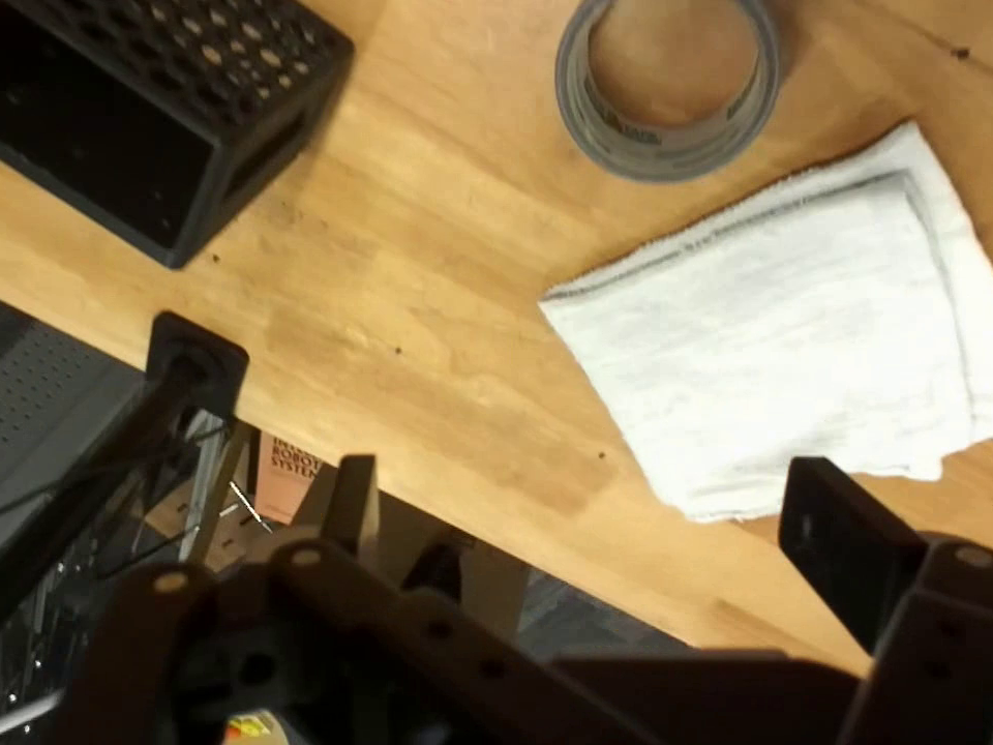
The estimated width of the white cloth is 214 millimeters.
